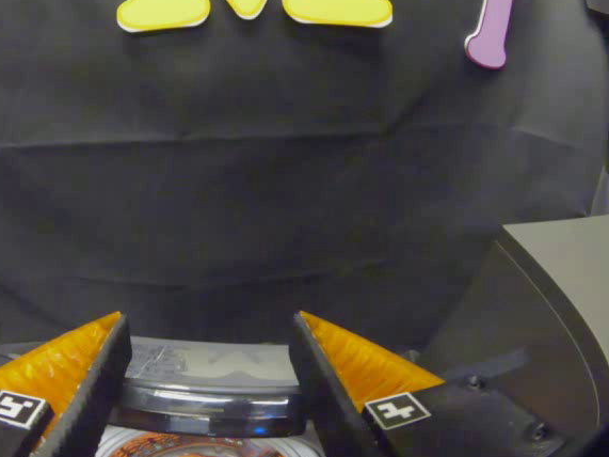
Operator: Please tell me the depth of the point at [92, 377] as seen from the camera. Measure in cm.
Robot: 8.5 centimetres
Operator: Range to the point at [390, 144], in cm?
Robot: 53.5 centimetres
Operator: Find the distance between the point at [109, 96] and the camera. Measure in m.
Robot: 0.366 metres
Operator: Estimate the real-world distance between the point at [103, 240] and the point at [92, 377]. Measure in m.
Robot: 0.521 metres
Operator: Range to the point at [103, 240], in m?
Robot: 0.523 metres
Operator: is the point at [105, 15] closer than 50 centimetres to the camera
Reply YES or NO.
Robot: YES
